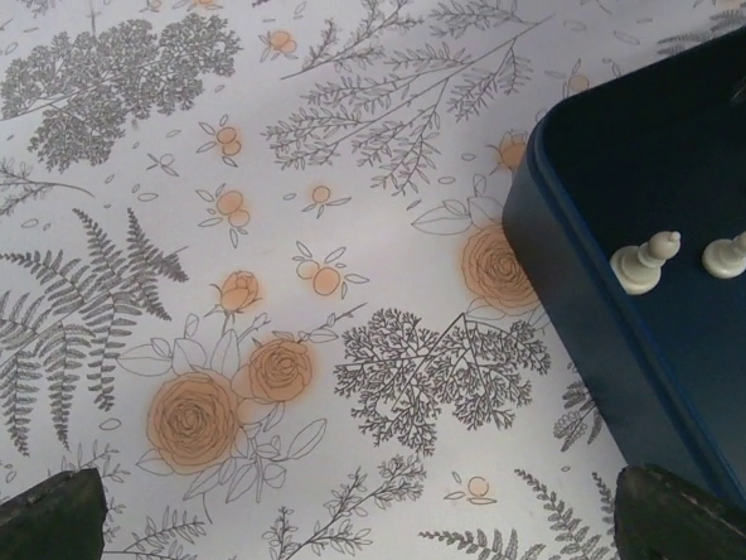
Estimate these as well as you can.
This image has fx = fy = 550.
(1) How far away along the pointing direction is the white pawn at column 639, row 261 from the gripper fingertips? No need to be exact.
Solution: I'd say 13 centimeters.
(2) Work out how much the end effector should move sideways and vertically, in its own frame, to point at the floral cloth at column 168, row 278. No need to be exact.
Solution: The gripper should go 8 centimeters left and 2 centimeters down.
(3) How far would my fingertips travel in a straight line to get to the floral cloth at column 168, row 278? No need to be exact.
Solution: It's 18 centimeters.
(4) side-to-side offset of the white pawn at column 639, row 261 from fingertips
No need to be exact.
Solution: Looks like 11 centimeters right.
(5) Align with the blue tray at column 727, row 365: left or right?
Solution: My answer: right.
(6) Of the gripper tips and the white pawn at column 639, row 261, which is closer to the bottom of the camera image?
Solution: The gripper tips are nearer the bottom of the camera image than the white pawn at column 639, row 261.
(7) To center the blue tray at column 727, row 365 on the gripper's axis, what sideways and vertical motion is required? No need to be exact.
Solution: Aligning the claw with the blue tray at column 727, row 365 in the gripper's frame takes 14 centimeters right and 4 centimeters down.
